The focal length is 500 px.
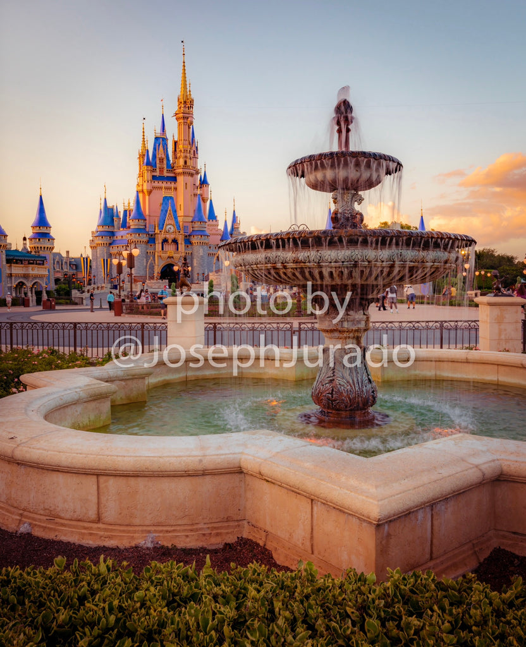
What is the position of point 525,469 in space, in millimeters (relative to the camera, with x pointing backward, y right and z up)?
(-3359, 1772, -983)

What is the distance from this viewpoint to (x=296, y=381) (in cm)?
874

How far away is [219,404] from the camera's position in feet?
23.5

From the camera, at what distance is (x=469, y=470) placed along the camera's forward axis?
3266 mm

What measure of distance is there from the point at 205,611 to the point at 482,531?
2.23m

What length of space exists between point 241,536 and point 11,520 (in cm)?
177

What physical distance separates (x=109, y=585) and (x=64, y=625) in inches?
11.0

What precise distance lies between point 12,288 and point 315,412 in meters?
62.7

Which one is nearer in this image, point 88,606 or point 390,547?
point 88,606

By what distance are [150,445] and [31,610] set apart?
5.71 feet

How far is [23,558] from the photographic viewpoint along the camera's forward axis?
3.32 m

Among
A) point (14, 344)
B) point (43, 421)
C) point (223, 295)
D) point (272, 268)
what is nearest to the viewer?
point (43, 421)

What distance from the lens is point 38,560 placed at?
332cm

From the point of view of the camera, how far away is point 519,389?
789 cm

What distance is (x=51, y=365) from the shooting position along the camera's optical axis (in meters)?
8.74

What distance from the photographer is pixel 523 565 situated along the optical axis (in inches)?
127

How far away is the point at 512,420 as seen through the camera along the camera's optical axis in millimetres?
6250

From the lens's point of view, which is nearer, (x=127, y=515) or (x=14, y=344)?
(x=127, y=515)

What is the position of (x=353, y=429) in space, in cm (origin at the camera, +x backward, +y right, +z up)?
(-581, 105, -124)

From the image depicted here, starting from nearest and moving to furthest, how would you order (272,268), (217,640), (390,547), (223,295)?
1. (217,640)
2. (390,547)
3. (272,268)
4. (223,295)

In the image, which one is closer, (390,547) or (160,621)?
(160,621)

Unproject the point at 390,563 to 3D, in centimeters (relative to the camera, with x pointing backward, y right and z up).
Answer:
(-287, 73, -138)

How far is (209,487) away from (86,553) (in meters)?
0.93
